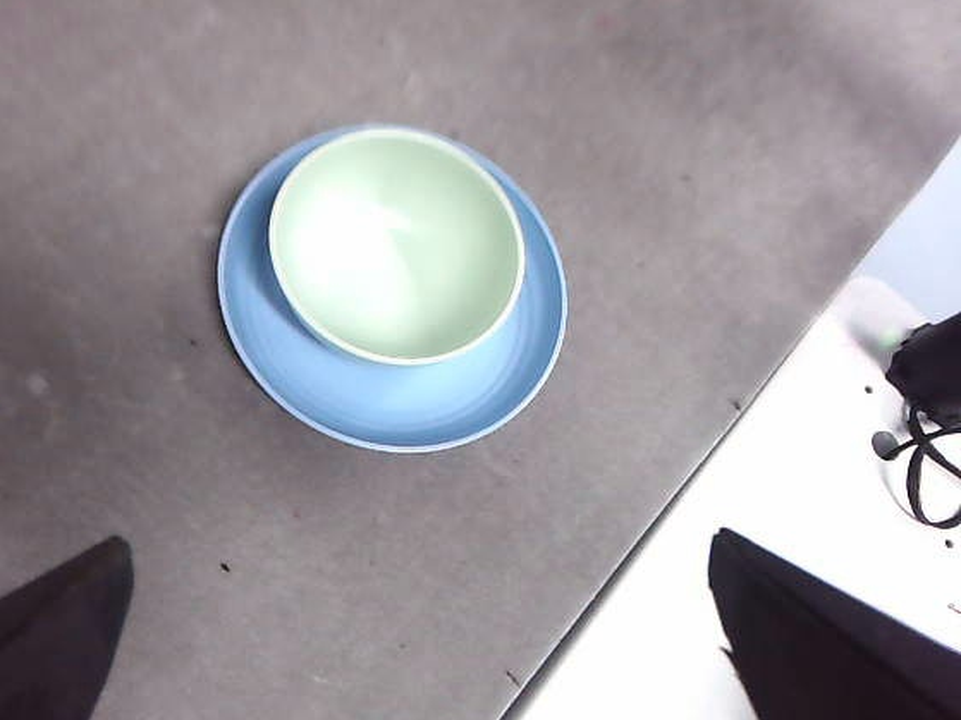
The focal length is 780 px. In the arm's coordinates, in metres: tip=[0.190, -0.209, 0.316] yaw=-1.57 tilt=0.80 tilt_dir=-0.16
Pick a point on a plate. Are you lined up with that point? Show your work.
Plate: pixel (392, 401)
Going straight down, the gripper lands at: (327, 668)
Gap right in the picture ≈ 0.028 m
Gap up in the picture ≈ 0.141 m
Picture right, in the arm's axes = (cos(yaw), sin(yaw)) = (cos(-1.57), sin(-1.57)) = (0.001, -1.000)
Picture up, in the arm's axes = (-sin(yaw), cos(yaw)) = (1.000, 0.001)
Move = gap right × picture right + gap up × picture up = 0.028 × (0.001, -1.000) + 0.141 × (1.000, 0.001) = (0.141, -0.028) m
Goal = tip + move = (0.190, -0.209) + (0.141, -0.028) = (0.331, -0.237) m
Length of the move = √(0.141² + (-0.028)²) = 0.144 m
Lined up (within 0.02 m)? 0.144 ≥ 0.02, so no
